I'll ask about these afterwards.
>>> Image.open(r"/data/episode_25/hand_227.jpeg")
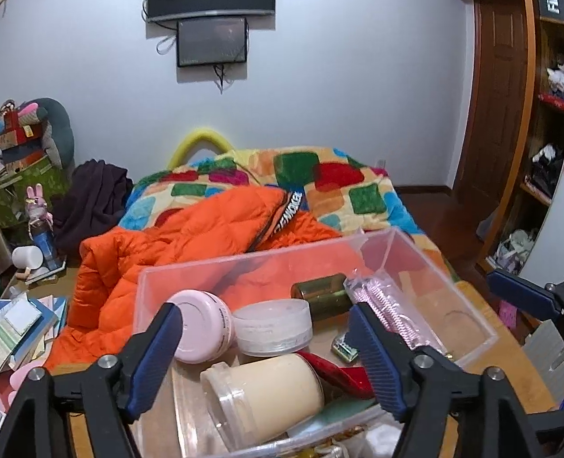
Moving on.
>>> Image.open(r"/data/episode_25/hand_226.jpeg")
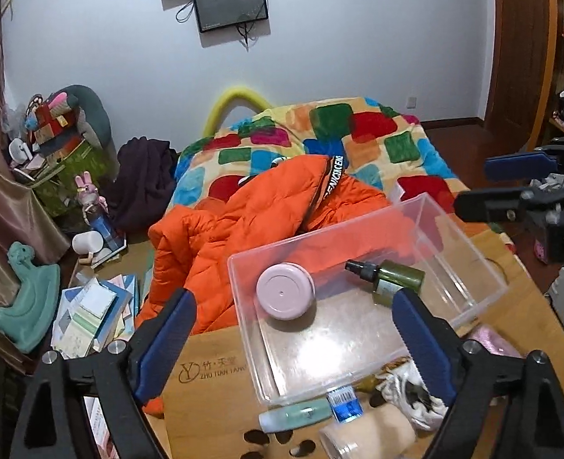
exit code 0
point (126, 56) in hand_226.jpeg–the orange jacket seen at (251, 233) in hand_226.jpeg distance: 158.5 centimetres
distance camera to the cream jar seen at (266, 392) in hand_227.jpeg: 14.0 centimetres
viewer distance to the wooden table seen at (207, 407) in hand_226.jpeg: 24.0 centimetres
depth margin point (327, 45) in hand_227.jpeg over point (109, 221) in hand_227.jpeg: 71.2 centimetres
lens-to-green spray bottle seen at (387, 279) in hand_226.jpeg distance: 27.4 centimetres
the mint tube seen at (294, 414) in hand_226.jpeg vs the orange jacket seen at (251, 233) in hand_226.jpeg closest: the mint tube
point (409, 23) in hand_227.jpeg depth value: 138.1 centimetres
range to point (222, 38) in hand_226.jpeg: 125.9 centimetres
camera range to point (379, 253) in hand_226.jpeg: 34.3 centimetres
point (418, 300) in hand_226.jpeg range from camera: 9.5 centimetres
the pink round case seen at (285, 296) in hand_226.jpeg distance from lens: 27.6 centimetres
